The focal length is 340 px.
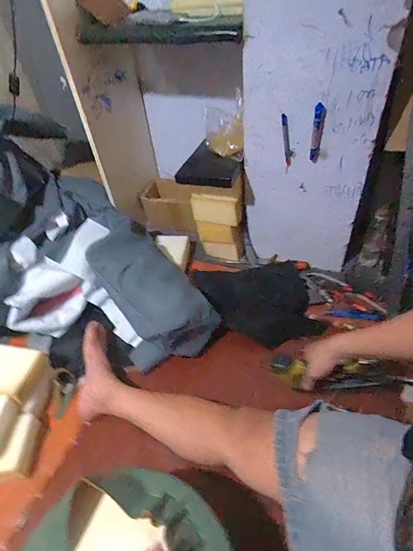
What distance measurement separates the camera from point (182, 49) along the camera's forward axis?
0.84 meters

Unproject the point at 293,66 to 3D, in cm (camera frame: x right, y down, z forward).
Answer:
(18.0, -43.3, 70.2)

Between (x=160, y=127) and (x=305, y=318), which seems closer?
(x=305, y=318)

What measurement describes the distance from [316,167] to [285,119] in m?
0.15

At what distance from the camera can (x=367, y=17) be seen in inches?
23.21

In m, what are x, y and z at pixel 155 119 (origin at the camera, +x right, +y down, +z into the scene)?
(-0.171, -0.525, 1.140)

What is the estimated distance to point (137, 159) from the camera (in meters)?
1.33

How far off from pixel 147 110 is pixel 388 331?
3.305ft

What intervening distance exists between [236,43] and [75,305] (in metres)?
0.80

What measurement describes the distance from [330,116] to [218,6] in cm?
33.6

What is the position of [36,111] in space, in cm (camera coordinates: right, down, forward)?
(-57.9, -56.0, 116.0)

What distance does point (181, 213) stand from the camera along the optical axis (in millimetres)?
1190

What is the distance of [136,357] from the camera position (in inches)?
34.69

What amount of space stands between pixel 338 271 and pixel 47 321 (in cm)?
87.6

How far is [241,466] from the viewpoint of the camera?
0.59 meters

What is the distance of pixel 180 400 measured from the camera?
0.74 metres

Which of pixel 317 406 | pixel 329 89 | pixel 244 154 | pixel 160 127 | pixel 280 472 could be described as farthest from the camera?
pixel 160 127

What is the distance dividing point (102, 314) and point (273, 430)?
62.6 cm

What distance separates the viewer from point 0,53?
110.0 cm

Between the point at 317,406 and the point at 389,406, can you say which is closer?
the point at 317,406

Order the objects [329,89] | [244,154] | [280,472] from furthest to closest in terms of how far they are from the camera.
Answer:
[244,154]
[329,89]
[280,472]

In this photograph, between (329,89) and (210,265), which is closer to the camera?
(329,89)

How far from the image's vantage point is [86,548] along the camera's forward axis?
492 millimetres
